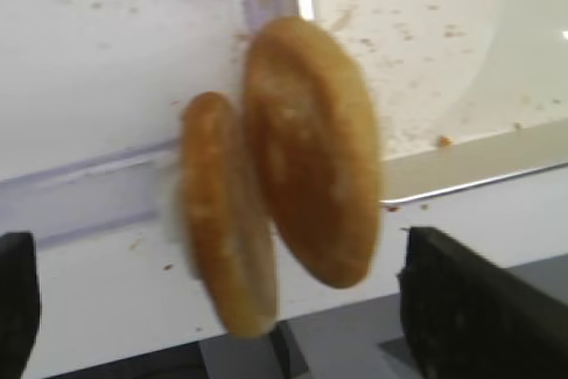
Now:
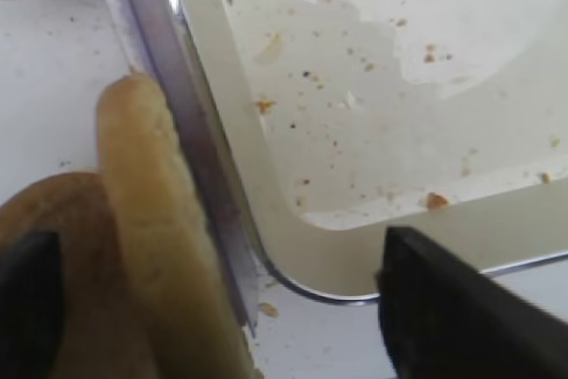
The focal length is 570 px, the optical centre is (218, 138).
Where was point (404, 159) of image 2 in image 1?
[425, 108]
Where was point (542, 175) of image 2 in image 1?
[516, 124]
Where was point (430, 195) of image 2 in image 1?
[440, 137]
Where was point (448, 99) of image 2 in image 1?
[458, 65]
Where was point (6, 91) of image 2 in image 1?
[145, 40]
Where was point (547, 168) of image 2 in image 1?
[519, 119]
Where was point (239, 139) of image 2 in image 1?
hidden
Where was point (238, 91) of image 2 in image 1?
hidden
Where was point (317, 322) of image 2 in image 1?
hidden
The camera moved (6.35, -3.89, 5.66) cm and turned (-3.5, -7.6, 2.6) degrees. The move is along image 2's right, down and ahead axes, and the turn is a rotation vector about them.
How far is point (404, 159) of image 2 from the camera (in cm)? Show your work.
In image 1: (425, 108)
Lens distortion: small
Without the rotation = (425, 108) rotated by (3.5, 7.6, -2.6) degrees = (514, 58)
Parallax in x = 514 - 404 = 110 px
Pixels from centre = 514 - 218 = 296 px
Depth = (focal length * move right - pixels from centre * move ahead) / parallax = (570 * 6.35 - 296 * 5.66) / 110 = (3619.5 - 1675.36) / 110 = 1944.14 / 110 = 17.7 cm
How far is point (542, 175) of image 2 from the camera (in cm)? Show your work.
In image 1: (516, 124)
Lens distortion: small
Without the rotation = (516, 124) rotated by (3.5, 7.6, -2.6) degrees = (620, 70)
Parallax in y = 70 - 175 = -105 px
Pixels from centre = 70 - 138 = -68 px
Depth = (focal length * move down - pixels from centre * move ahead) / parallax = (570 * (-3.89) - (-68) * 5.66) / (-105) = (-2217.3 - (-384.88)) / (-105) = -1832.42 / (-105) = 17.5 cm
